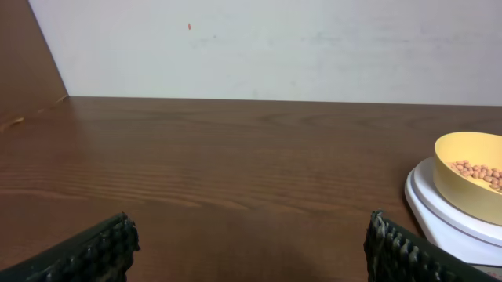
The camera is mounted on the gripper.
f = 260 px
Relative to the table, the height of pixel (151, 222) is 0 millimeters.
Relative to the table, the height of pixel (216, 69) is 72 millimeters.
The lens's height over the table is 242 millimeters.
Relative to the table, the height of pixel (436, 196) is 38 millimeters.
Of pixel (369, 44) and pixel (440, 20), pixel (369, 44) is lower.
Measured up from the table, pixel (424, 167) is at 37 millimeters.
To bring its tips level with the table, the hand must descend 163 millimeters.
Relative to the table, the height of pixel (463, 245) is 24 millimeters.
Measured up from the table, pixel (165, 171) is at 0 millimeters.
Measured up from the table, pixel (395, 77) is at 61 millimeters.
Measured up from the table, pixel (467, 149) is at 67 millimeters.
